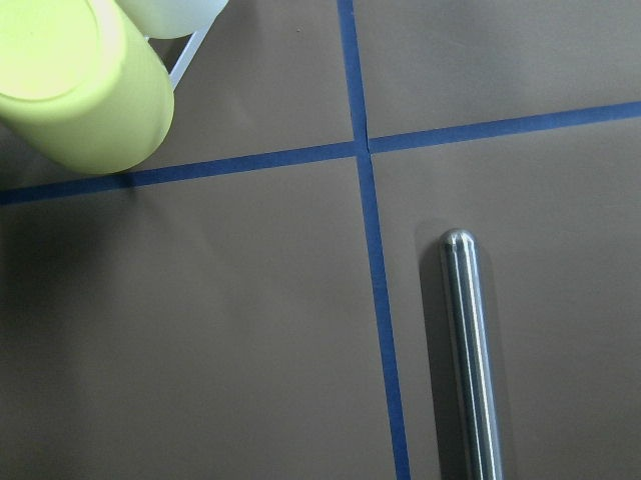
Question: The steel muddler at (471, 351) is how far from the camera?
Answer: About 29.7 cm

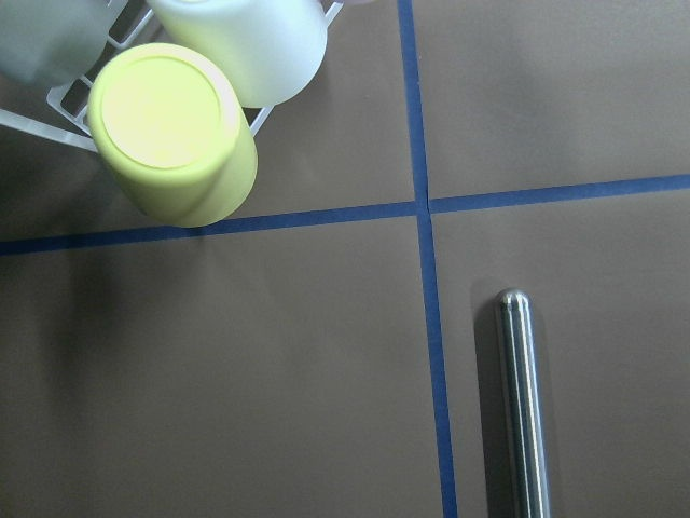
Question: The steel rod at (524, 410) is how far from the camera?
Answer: About 32.8 cm

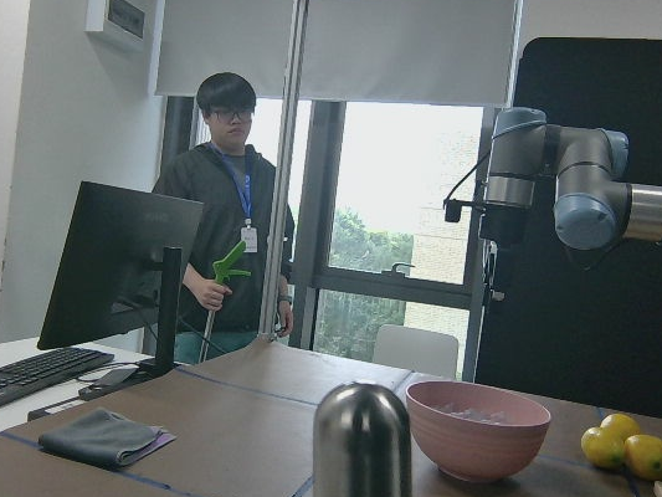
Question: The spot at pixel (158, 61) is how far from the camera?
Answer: About 292.3 cm

